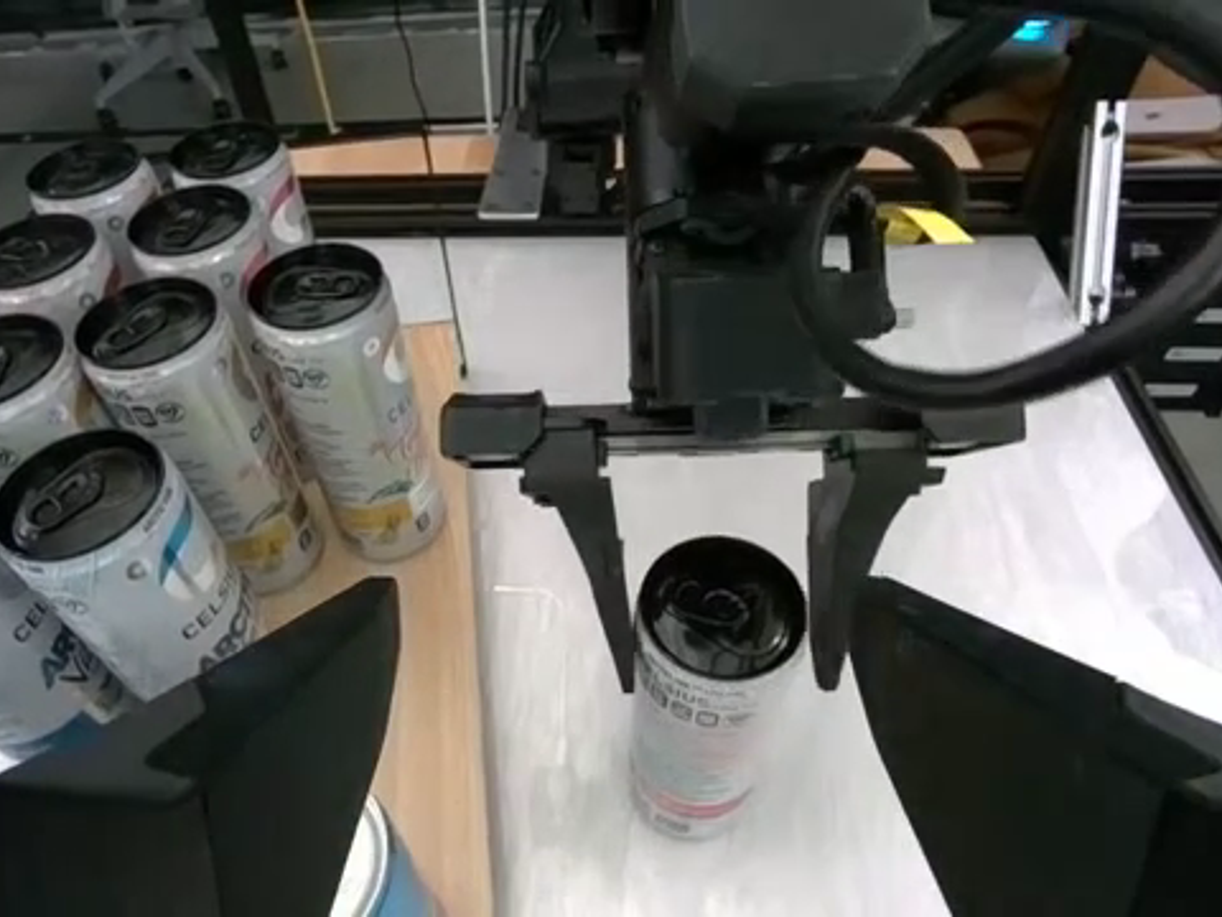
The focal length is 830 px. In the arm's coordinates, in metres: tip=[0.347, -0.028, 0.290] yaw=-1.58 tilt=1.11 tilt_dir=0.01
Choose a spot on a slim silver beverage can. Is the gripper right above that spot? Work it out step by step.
Slim silver beverage can: pixel (164, 357)
Where the gripper would land: below the picture
Offset right in the picture ≈ -0.153 m
Offset up in the picture ≈ 0.173 m
Picture right, in the arm's axes = (cos(yaw), sin(yaw)) = (cos(-1.58), sin(-1.58)) = (-0.009, -1.000)
Picture up, in the arm's axes = (-sin(yaw), cos(yaw)) = (1.000, -0.009)
Move = offset right × picture right + offset up × picture up = -0.153 × (-0.009, -1.000) + 0.173 × (1.000, -0.009) = (0.174, 0.151) m
Target = tip + move = (0.347, -0.028) + (0.174, 0.151) = (0.521, 0.123) m
Length of the move = √(0.174² + 0.151²) = 0.230 m
Lined up (within 0.02 m)? 0.230 ≥ 0.02, so no
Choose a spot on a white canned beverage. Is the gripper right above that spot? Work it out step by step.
White canned beverage: pixel (103, 531)
Where the gripper would land: below the picture
Offset right in the picture ≈ -0.148 m
Offset up in the picture ≈ 0.095 m
Picture right, in the arm's axes = (cos(yaw), sin(yaw)) = (cos(-1.58), sin(-1.58)) = (-0.009, -1.000)
Picture up, in the arm's axes = (-sin(yaw), cos(yaw)) = (1.000, -0.009)
Move = offset right × picture right + offset up × picture up = -0.148 × (-0.009, -1.000) + 0.095 × (1.000, -0.009) = (0.096, 0.147) m
Target = tip + move = (0.347, -0.028) + (0.096, 0.147) = (0.443, 0.119) m
Length of the move = √(0.096² + 0.147²) = 0.176 m
Lined up (within 0.02 m)? 0.176 ≥ 0.02, so no
